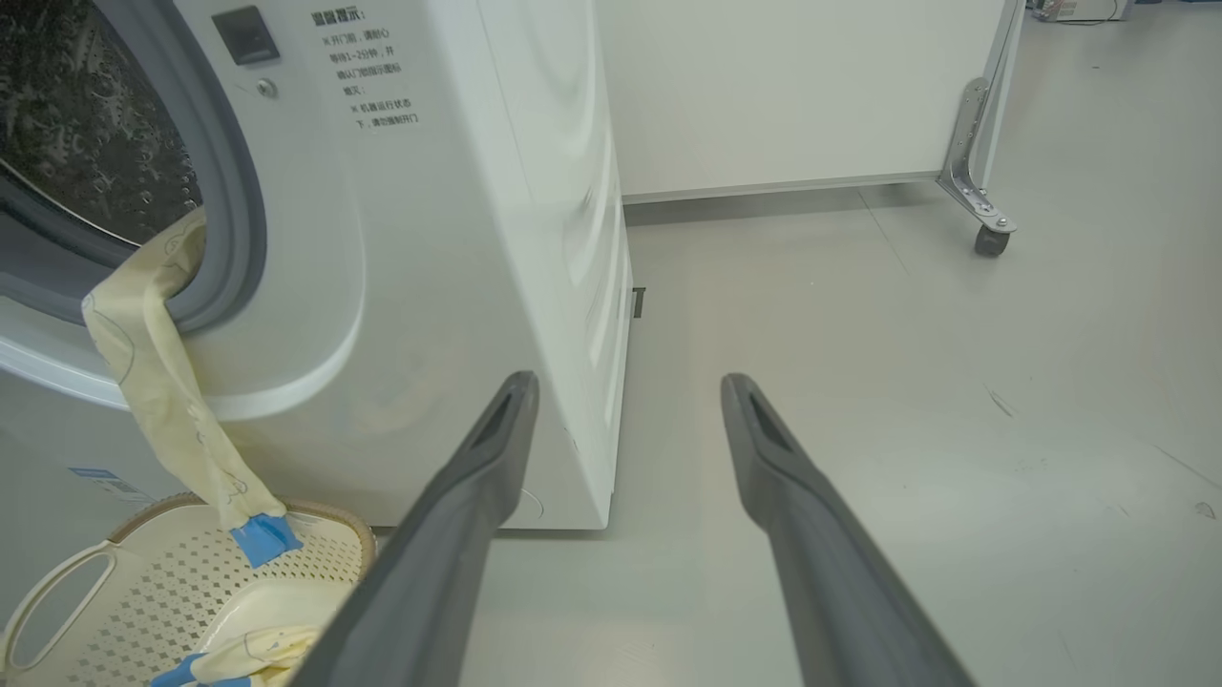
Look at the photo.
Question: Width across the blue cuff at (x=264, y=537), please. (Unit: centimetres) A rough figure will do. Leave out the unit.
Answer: 4

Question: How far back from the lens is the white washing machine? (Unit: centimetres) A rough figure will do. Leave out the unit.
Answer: 19

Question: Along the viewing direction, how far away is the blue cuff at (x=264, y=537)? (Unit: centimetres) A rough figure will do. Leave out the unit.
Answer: 35

